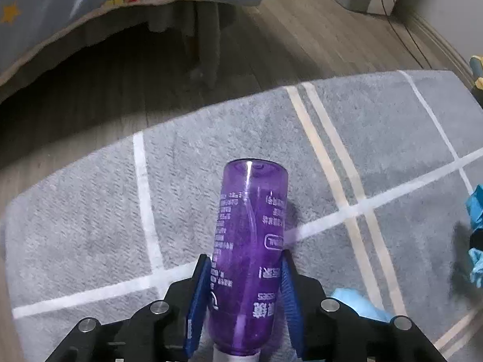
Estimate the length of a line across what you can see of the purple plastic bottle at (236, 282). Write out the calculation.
Physical size ≈ 3.0 cm
Edges: (211, 280), (278, 287)
Apparent size = sqrt((278 - 211)^2 + (287 - 280)^2) = 67 px
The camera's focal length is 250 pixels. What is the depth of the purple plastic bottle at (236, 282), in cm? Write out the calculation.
Depth = focal length * physical size / apparent size = 250 * 3.0 / 67 = 11.2 cm
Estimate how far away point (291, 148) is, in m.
0.16
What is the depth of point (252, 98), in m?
0.17
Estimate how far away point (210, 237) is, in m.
0.14
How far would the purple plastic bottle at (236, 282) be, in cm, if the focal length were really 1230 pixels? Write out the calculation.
Depth = focal length * physical size / apparent size = 1230 * 3.0 / 67 = 55.1 cm
